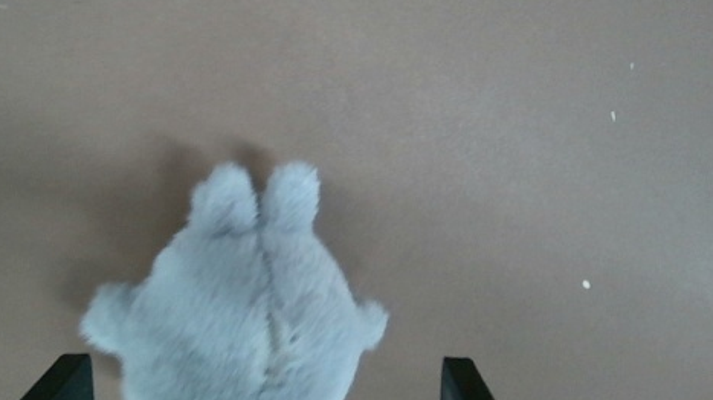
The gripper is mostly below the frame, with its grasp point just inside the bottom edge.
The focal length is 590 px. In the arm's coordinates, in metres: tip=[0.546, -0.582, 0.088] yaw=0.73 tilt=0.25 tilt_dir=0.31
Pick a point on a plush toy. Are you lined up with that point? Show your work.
Plush toy: at (246, 335)
Spot straight below the gripper: (249, 334)
Gap right in the picture ~ 0.000 m
Gap up in the picture ~ 0.000 m
Picture right, in the arm's axes = (cos(yaw), sin(yaw)) = (cos(0.73), sin(0.73)) = (0.745, 0.667)
Picture up, in the arm's axes = (-sin(yaw), cos(yaw)) = (-0.667, 0.745)
Move = gap right * picture right + gap up * picture up = 0.000 * (0.745, 0.667) + 0.000 * (-0.667, 0.745) = (0.000, 0.000) m
Goal = tip + move = (0.546, -0.582) + (0.000, 0.000) = (0.546, -0.582) m
Distance to move = sqrt(0.000**2 + 0.000**2) = 0.000 m
Lined up (within 0.02 m)? 0.000 < 0.02, so yes
